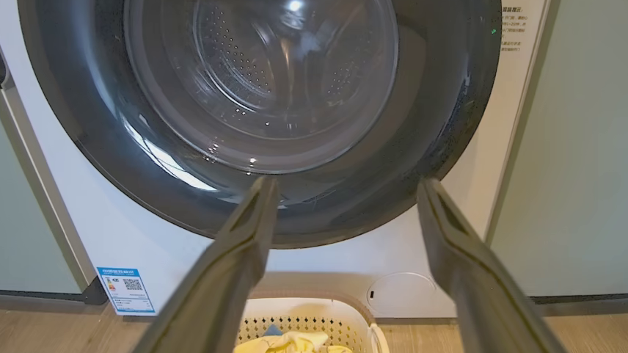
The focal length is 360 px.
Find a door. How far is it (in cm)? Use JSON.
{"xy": [348, 181], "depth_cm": 43.8}
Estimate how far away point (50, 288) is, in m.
0.577
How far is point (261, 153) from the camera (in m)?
0.463
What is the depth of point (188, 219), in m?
0.457
